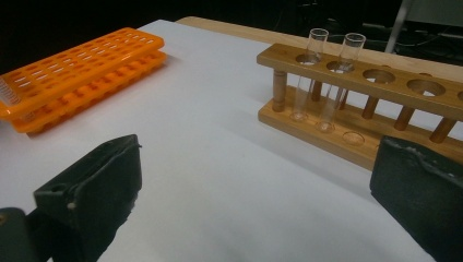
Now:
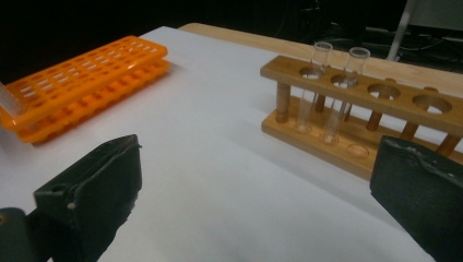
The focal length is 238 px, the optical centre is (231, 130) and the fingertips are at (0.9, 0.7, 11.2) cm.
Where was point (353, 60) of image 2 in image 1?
[349, 47]
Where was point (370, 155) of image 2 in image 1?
[366, 142]
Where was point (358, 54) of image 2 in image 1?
[354, 39]
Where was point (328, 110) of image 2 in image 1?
[324, 99]
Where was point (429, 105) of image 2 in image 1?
[424, 90]
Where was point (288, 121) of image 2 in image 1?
[285, 110]
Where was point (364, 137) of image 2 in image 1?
[359, 124]
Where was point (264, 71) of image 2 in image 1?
[261, 58]
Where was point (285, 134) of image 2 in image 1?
[282, 123]
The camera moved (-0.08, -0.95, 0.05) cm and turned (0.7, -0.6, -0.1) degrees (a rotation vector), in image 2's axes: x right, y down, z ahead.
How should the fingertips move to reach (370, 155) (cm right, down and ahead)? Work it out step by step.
In image 1: (366, 142)
Lens distortion: small
With the camera's turn undone = (366, 142) rotated by (-0.7, 0.6, 0.1) degrees = (369, 145)
Parallax in y = 145 - 155 = -10 px
Pixels from centre = 145 - 130 = 15 px
Depth = (focal length × move down - pixels from centre × move ahead) / parallax = (238 × (-0.95) - 15 × 0.05) / (-10) = (-226.1 - 0.75) / (-10) = -226.85 / (-10) = 22.7 cm
Right of the camera = (x - centre x) × depth / focal length = (370 - 231) × 22.7 / 238 = 13.3 cm
Down from the camera = (y - centre y) × depth / focal length = (155 - 130) × 22.7 / 238 = 2.4 cm
From the fingertips = (right, down, depth) - fingertips = (13.3, 2.4, 22.7) - (0.9, 0.7, 11.2) = (12.4, 1.7, 11.5) cm
Between the fingers? no
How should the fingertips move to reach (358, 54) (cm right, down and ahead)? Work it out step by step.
In image 1: (354, 39)
Lens distortion: small
With the camera's turn undone = (354, 39) rotated by (-0.7, 0.6, 0.1) degrees = (357, 42)
Parallax in y = 42 - 54 = -12 px
Pixels from centre = 42 - 130 = -88 px
Depth = (focal length × move down - pixels from centre × move ahead) / parallax = (238 × (-0.95) - (-88) × 0.05) / (-12) = (-226.1 - (-4.4)) / (-12) = -221.7 / (-12) = 18.5 cm
Right of the camera ≈ 10.0 cm
Down from the camera ≈ -6.0 cm
From the fingertips = (right, down, depth) - fingertips = (10.0, -6.0, 18.5) - (0.9, 0.7, 11.2) = (9.1, -6.7, 7.3) cm
Between the fingers? no
